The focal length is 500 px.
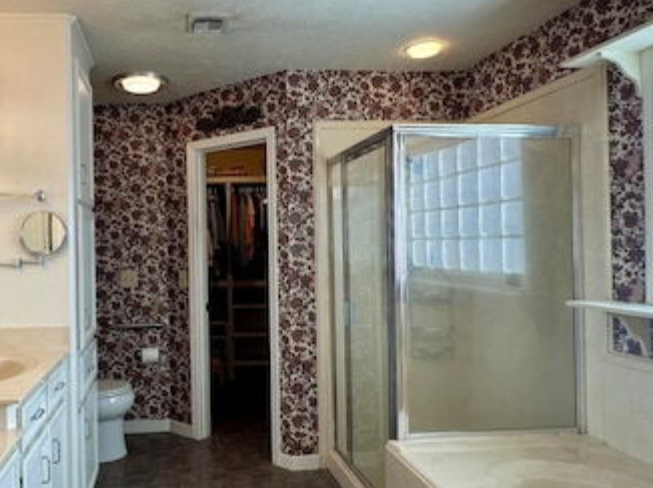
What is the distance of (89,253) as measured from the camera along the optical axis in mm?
2522

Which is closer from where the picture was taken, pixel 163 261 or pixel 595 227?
pixel 595 227

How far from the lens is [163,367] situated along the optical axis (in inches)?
138

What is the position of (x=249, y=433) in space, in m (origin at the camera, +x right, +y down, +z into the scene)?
(-0.60, 1.39, 3.67)

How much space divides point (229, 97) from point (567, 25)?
182cm

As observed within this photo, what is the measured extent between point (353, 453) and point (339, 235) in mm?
1240

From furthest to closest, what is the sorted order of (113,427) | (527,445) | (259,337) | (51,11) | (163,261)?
(259,337), (163,261), (113,427), (527,445), (51,11)

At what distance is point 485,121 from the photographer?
321 centimetres

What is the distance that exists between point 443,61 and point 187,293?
7.15 ft

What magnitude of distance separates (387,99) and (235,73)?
96cm

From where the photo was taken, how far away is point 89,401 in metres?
2.38

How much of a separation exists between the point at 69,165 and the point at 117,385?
5.24 ft

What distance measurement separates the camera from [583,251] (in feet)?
8.47

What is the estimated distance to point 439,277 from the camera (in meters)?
2.60

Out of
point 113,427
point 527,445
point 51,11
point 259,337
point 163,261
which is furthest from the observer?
point 259,337

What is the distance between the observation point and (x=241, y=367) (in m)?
4.76

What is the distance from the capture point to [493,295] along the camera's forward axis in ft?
8.91

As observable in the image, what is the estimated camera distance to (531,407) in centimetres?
263

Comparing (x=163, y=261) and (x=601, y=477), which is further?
(x=163, y=261)

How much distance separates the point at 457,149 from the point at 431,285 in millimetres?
646

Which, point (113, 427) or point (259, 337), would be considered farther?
point (259, 337)

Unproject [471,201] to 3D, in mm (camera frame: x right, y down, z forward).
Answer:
(632, -205, 2623)

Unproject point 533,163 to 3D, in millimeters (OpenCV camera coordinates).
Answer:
(895, -375, 2631)
